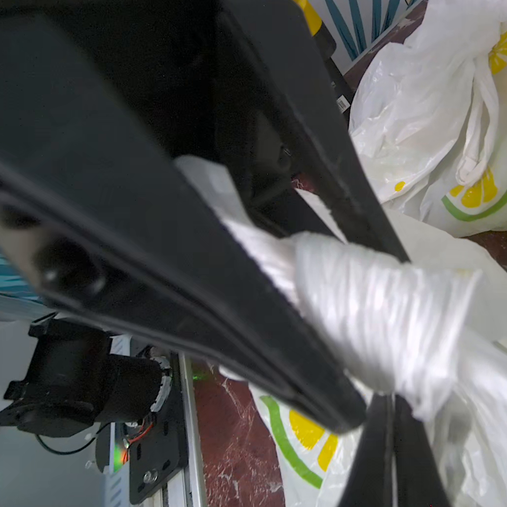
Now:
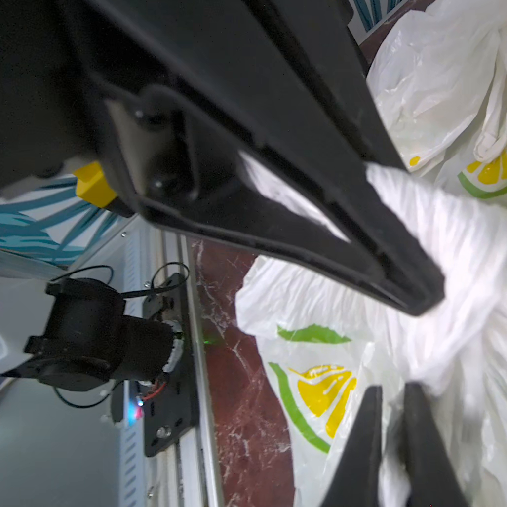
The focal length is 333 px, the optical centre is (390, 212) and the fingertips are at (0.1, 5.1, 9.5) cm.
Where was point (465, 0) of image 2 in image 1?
[439, 32]
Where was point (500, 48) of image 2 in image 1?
[476, 76]
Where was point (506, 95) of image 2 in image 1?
[483, 120]
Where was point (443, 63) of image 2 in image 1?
[422, 92]
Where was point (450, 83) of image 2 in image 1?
[430, 110]
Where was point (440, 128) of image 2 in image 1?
[423, 153]
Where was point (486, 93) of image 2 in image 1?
[465, 118]
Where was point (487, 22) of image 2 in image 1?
[462, 52]
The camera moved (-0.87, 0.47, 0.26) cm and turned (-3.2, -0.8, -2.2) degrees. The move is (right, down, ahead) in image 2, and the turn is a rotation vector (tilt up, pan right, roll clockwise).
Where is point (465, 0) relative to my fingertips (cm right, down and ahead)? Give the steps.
Match in image 1: (439, 32)
Lens distortion: small
Corrected for the turn = (439, 32) rotated by (3.2, 0.8, 2.2) degrees = (453, 9)
Shift in x = 453 - 465 = -12 px
Pixels from centre = 453 - 390 = 63 px
Depth = (focal length · move right - pixels from centre · move ahead) / shift = (333 · (-0.87) - 63 · 0.26) / (-12) = (-289.71 - 16.38) / (-12) = -306.09 / (-12) = 25.5 cm
Right of the camera ≈ 5.7 cm
Down from the camera ≈ -15.1 cm
Offset = (right, down, depth) - fingertips = (5.7, -15.1, 25.5) - (0.1, 5.1, 9.5) = (5.6, -20.2, 16.0) cm
If I closed now, would that point be between the fingertips? no
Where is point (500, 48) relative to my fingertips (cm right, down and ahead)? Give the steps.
Match in image 1: (476, 76)
Lens distortion: small, but non-square pixels can throw off triangulation
Estimated depth ≈ 25.8 cm
Right of the camera ≈ 8.6 cm
Down from the camera ≈ -11.8 cm
Offset = (right, down, depth) - fingertips = (8.6, -11.8, 25.8) - (0.1, 5.1, 9.5) = (8.5, -16.9, 16.3) cm
If I closed now, would that point be between the fingertips? no
